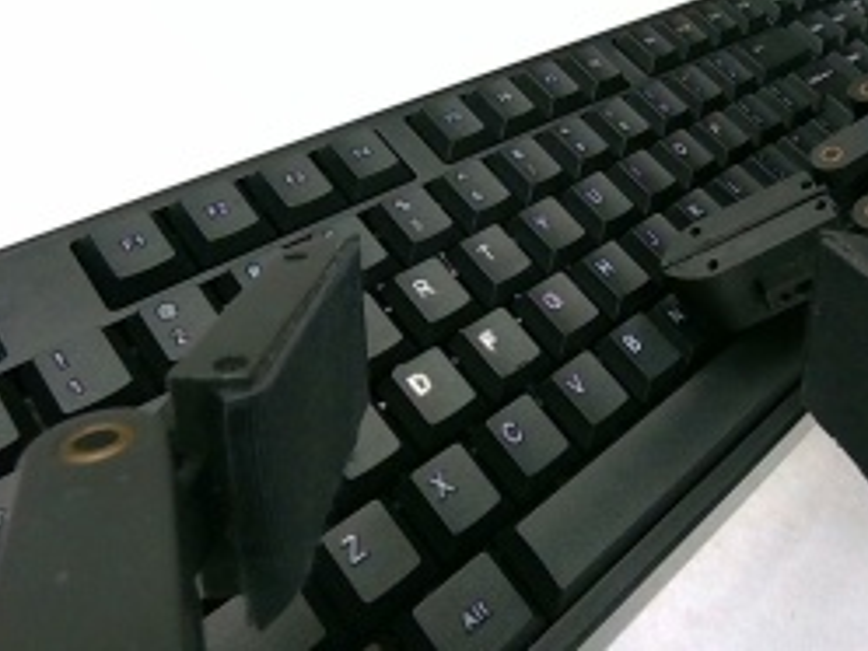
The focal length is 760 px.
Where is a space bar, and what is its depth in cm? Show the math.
Pixel: (586, 523)
Endpoints: (634, 430), (689, 489)
Apparent size = sqrt((689 - 634)^2 + (489 - 430)^2) = 81 px
Real size ≈ 1.7 cm
Distance = focal length * real size / apparent size = 760 * 1.7 / 81 = 16.0 cm
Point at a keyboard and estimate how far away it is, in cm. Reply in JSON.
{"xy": [572, 414], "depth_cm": 16.1}
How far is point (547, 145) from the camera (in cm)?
21.3
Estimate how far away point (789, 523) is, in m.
0.179
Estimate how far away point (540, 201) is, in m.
0.200
